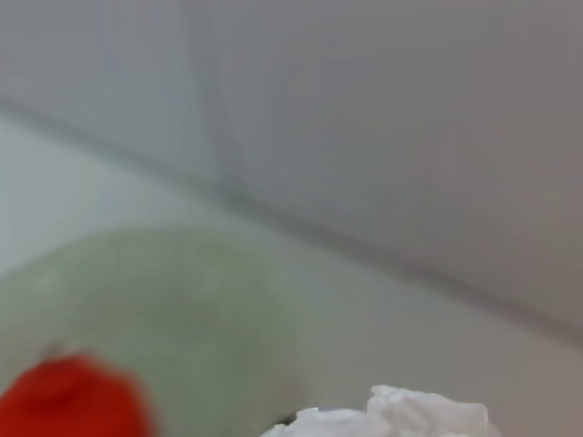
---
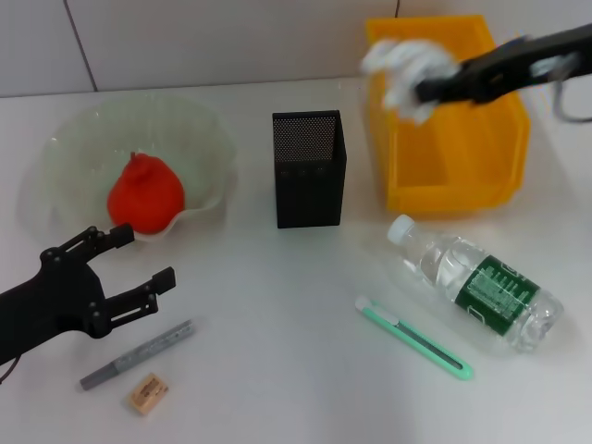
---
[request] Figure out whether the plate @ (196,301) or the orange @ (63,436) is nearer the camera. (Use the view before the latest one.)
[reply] the orange
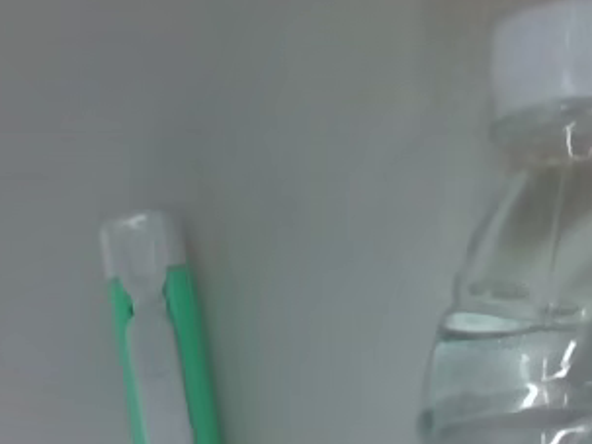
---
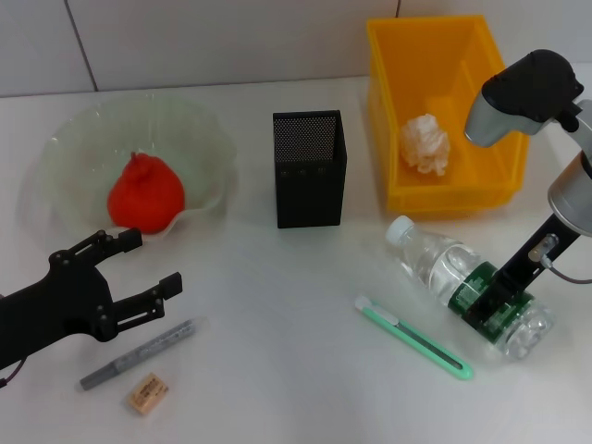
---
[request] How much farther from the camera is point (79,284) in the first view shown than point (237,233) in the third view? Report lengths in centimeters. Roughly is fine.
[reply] 31 cm
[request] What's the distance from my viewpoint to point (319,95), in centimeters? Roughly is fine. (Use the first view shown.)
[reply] 54 cm
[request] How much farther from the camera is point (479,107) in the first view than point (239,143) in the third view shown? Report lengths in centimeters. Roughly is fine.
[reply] 23 cm
